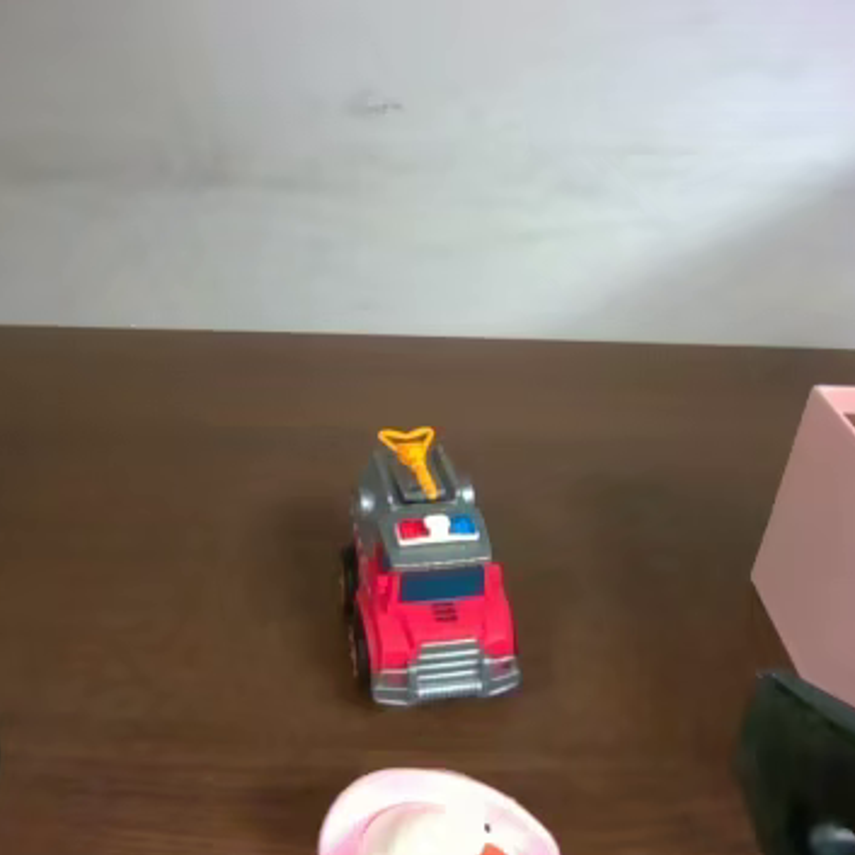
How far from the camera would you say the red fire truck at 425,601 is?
Looks like 29.8 cm.
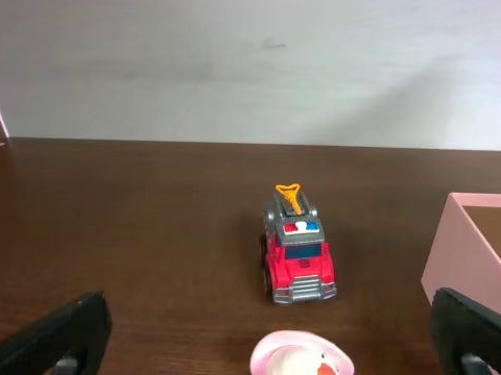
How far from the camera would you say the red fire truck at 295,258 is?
Looks like 29.7 cm.
